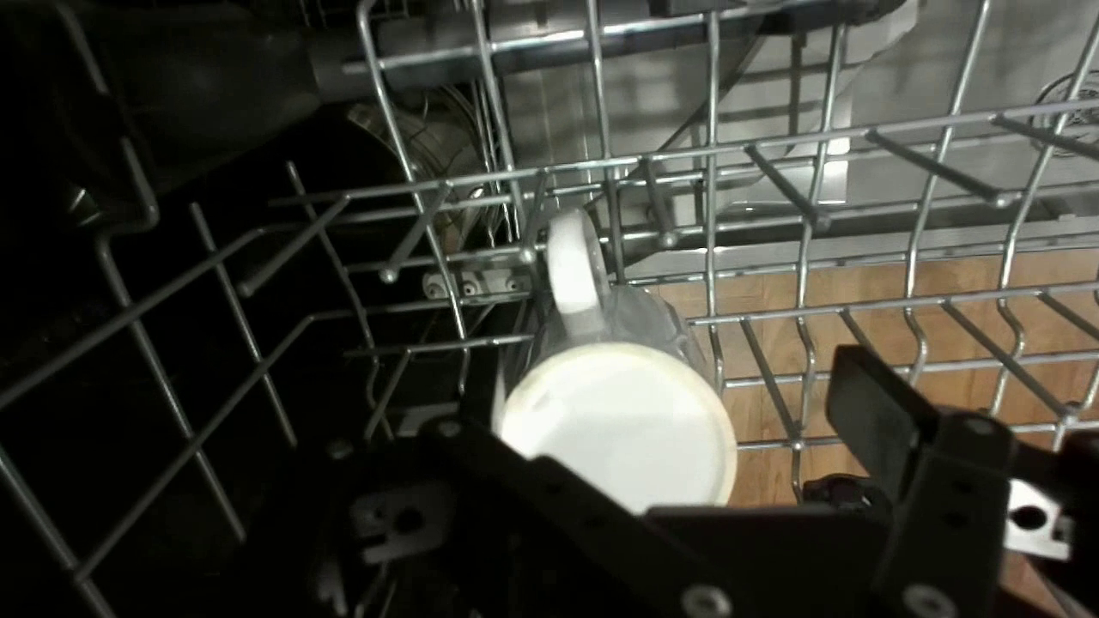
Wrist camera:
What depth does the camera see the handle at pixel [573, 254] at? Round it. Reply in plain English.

Approximately 21 centimetres.

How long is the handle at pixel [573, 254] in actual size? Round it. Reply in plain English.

About 4 centimetres, I think.

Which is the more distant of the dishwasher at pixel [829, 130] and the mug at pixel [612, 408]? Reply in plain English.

Probably the dishwasher.

